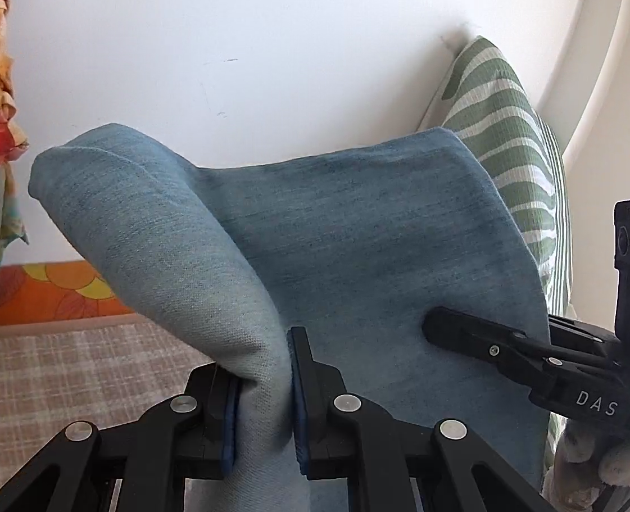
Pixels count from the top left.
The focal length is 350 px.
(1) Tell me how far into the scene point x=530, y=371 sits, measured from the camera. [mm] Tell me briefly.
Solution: I'd estimate 125 mm.
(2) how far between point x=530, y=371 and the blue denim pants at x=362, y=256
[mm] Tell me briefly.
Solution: They're about 102 mm apart.
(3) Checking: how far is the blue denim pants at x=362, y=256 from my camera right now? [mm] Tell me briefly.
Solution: Somewhere near 176 mm.
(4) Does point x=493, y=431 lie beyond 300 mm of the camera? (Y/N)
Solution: N.
